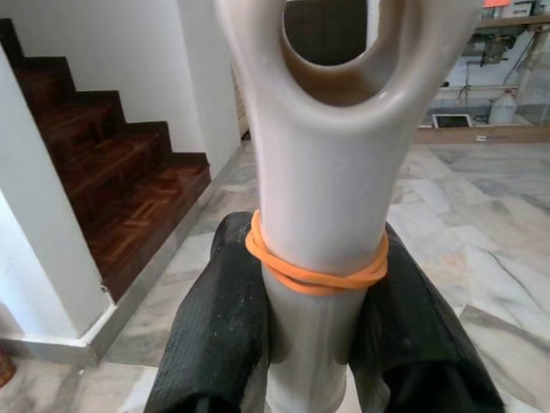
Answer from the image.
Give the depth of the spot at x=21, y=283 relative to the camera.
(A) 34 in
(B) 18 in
A
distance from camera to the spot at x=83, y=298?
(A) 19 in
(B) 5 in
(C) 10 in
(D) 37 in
D
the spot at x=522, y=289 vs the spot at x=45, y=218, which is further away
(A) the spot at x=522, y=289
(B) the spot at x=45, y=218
A
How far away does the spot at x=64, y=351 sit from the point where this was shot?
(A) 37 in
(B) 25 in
A
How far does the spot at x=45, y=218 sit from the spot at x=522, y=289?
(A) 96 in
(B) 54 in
B
